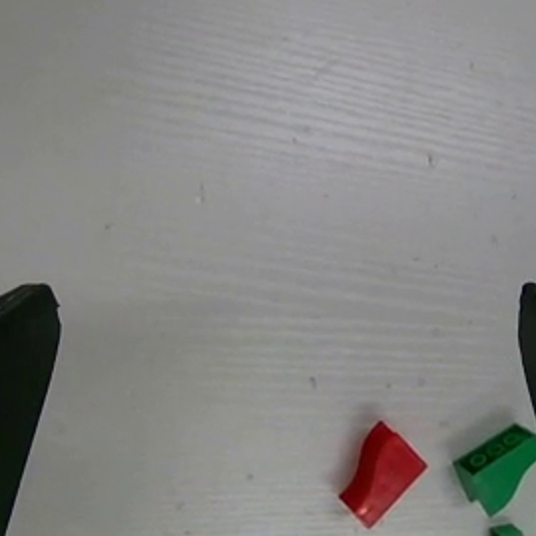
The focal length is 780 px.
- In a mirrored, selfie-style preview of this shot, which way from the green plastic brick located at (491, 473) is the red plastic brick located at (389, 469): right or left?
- Right.
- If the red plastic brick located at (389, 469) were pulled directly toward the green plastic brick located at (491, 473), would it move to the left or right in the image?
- Right.
